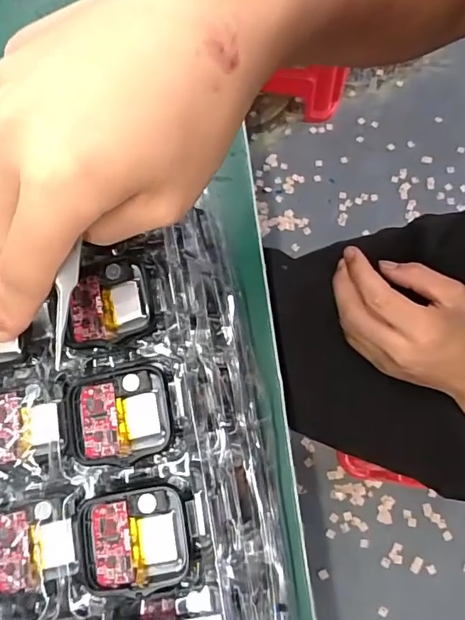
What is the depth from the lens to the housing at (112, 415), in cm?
20.3
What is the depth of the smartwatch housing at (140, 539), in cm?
19.1
